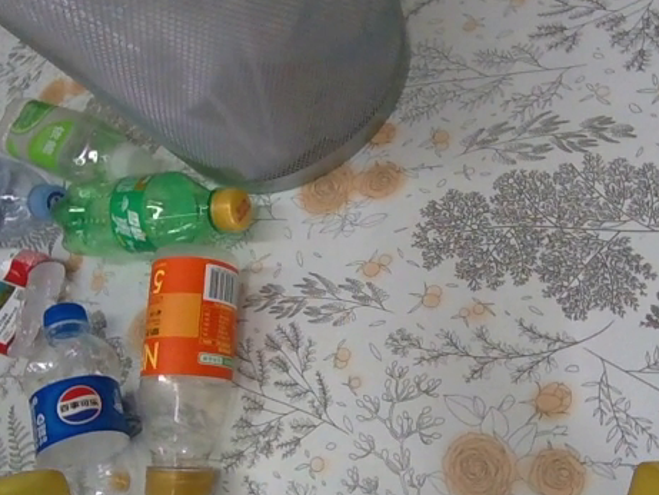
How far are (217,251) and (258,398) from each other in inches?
4.13

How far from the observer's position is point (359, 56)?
362 millimetres

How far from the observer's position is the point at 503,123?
1.253 ft

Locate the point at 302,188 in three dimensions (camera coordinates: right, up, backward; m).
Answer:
(-0.020, 0.044, -0.426)

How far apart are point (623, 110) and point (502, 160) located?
0.262ft

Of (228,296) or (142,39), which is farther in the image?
(228,296)

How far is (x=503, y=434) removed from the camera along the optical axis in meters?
0.302

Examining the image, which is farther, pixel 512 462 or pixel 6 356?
pixel 6 356

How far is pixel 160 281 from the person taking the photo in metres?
0.360

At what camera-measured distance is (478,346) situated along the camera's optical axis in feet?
1.072

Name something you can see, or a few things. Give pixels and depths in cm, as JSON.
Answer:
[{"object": "green bottle", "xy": [147, 212], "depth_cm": 39.7}, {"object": "Pepsi bottle", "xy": [85, 418], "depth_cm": 35.3}, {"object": "orange-labelled bottle", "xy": [186, 369], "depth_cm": 33.6}]

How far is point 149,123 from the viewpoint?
0.365m

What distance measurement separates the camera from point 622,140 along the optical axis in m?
0.344

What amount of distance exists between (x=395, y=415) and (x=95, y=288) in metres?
0.281

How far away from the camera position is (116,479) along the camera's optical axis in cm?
37.9

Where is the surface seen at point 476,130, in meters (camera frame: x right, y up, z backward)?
(0.102, 0.080, -0.388)

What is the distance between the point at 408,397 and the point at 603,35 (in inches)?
10.89

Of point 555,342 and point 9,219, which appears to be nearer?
point 555,342
